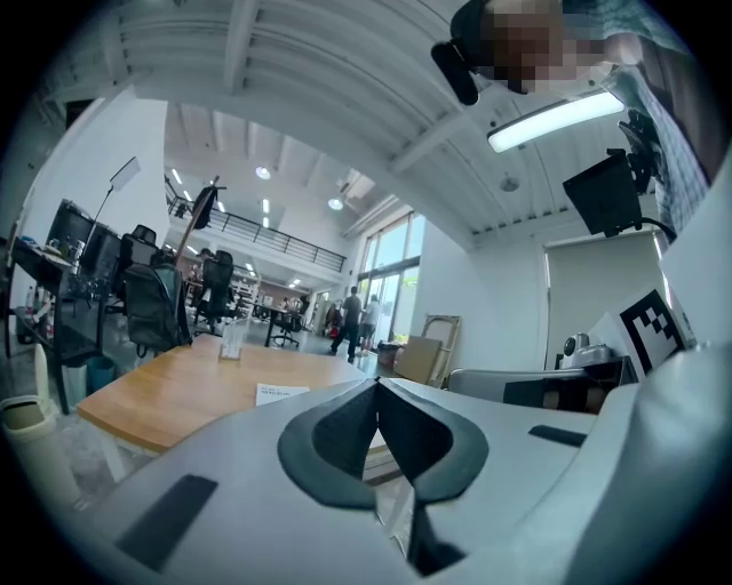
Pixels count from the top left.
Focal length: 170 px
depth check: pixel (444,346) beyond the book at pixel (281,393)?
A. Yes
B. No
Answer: A. Yes
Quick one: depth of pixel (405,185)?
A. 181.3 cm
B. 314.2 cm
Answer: A. 181.3 cm
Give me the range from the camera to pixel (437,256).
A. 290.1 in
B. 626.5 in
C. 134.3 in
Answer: C. 134.3 in
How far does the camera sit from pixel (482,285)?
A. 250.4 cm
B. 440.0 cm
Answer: A. 250.4 cm
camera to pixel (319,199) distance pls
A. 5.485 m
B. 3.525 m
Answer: A. 5.485 m
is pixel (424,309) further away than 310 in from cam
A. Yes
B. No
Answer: B. No
